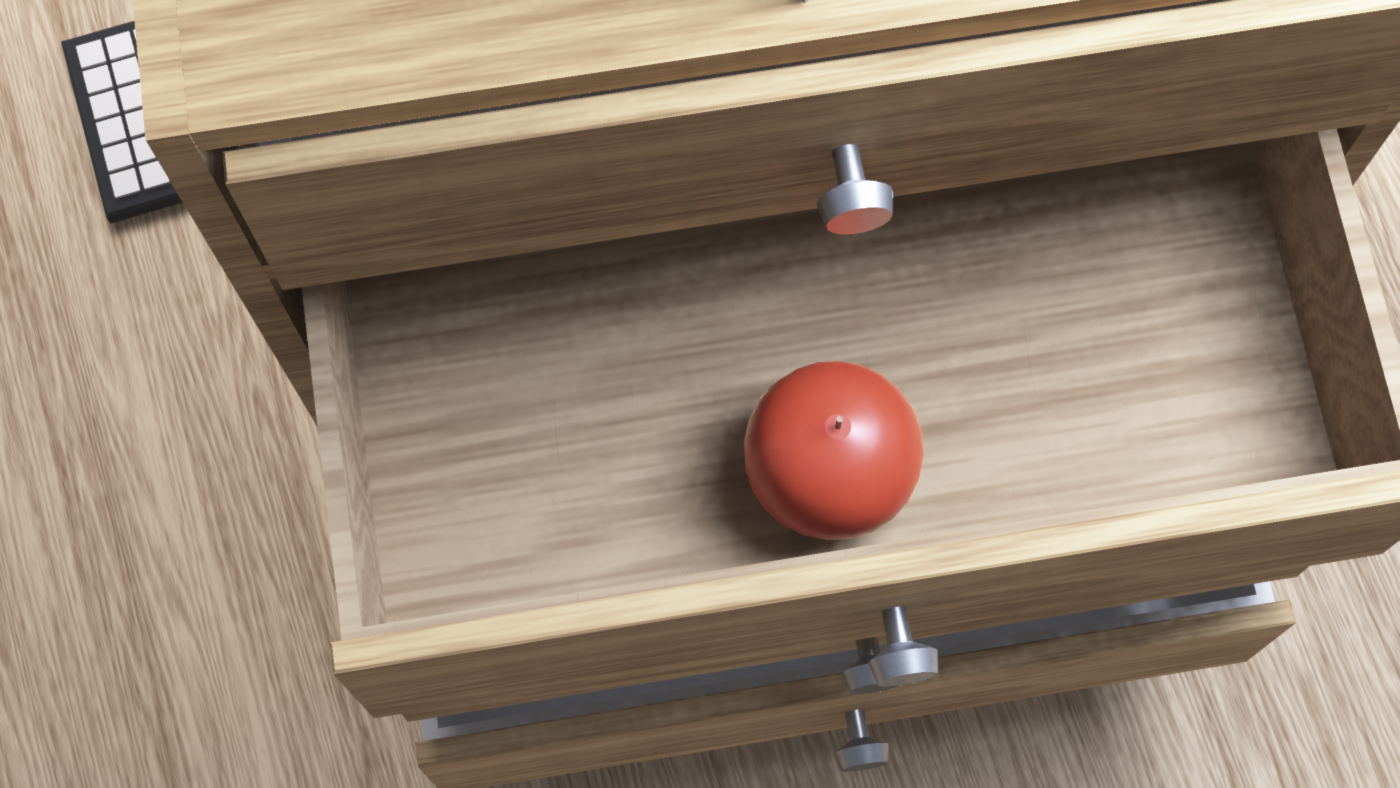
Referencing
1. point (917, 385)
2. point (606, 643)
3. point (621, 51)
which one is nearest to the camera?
point (621, 51)

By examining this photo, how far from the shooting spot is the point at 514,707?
1124mm

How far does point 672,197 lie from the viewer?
2.587ft

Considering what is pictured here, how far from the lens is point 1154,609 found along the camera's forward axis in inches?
44.83

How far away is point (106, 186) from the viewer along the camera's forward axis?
135.0cm

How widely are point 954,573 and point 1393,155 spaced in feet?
2.32

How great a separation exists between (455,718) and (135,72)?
0.51 metres

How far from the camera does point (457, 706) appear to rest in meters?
0.99

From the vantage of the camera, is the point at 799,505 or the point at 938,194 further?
the point at 938,194

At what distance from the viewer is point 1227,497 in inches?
32.46

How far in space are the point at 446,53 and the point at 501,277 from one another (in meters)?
0.24

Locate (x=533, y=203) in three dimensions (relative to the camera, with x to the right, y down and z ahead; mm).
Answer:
(-60, -69, 773)

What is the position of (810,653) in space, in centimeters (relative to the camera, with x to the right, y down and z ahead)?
(5.2, 12.2, 100.4)

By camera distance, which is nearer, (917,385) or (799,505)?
(799,505)

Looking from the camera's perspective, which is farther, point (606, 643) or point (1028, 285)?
point (1028, 285)

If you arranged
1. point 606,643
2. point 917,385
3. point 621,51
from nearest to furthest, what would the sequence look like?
point 621,51
point 606,643
point 917,385

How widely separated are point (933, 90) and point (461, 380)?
0.28 metres

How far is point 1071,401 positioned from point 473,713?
1.254 ft

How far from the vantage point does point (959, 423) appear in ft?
3.02

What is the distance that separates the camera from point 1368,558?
128.8 centimetres

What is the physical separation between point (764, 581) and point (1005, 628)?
372mm

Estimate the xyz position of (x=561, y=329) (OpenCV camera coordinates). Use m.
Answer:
(-0.061, -0.028, 0.933)

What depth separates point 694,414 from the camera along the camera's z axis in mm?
921
